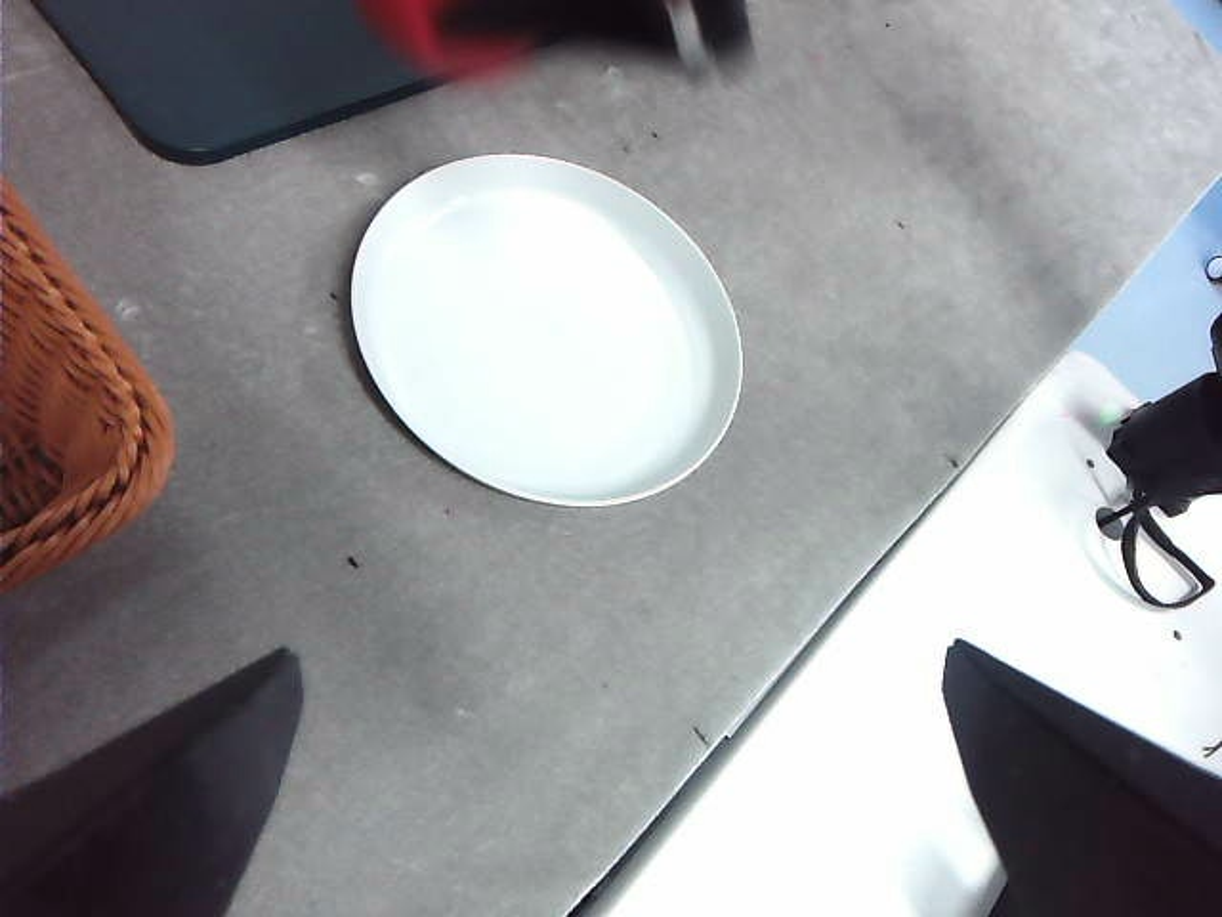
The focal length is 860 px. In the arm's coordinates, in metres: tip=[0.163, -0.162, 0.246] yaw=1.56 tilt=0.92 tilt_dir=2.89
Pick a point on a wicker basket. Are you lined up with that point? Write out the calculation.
Wicker basket: pixel (86, 428)
Where the gripper would land if it went straight down: (436, 845)
Error right in the image ≈ -0.132 m
Error up in the image ≈ 0.115 m
Image right, in the arm's axes = (cos(yaw), sin(yaw)) = (cos(1.56), sin(1.56)) = (0.011, 1.000)
Image up, in the arm's axes = (-sin(yaw), cos(yaw)) = (-1.000, 0.011)
Move = error right × image right + error up × image up = -0.132 × (0.011, 1.000) + 0.115 × (-1.000, 0.011) = (-0.116, -0.131) m
Target = tip + move = (0.163, -0.162) + (-0.116, -0.131) = (0.047, -0.293) m
Length of the move = √((-0.116)² + (-0.131)²) = 0.175 m
Lined up (within 0.02 m)? 0.175 ≥ 0.02, so no
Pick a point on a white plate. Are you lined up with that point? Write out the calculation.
White plate: pixel (548, 329)
Where the gripper would land if it went straight down: (436, 845)
Error right in the image ≈ 0.027 m
Error up in the image ≈ 0.226 m
Image right, in the arm's axes = (cos(yaw), sin(yaw)) = (cos(1.56), sin(1.56)) = (0.011, 1.000)
Image up, in the arm's axes = (-sin(yaw), cos(yaw)) = (-1.000, 0.011)
Move = error right × image right + error up × image up = 0.027 × (0.011, 1.000) + 0.226 × (-1.000, 0.011) = (-0.226, 0.029) m
Target = tip + move = (0.163, -0.162) + (-0.226, 0.029) = (-0.063, -0.133) m
Length of the move = √((-0.226)² + 0.029²) = 0.228 m
Lined up (within 0.02 m)? 0.228 ≥ 0.02, so no
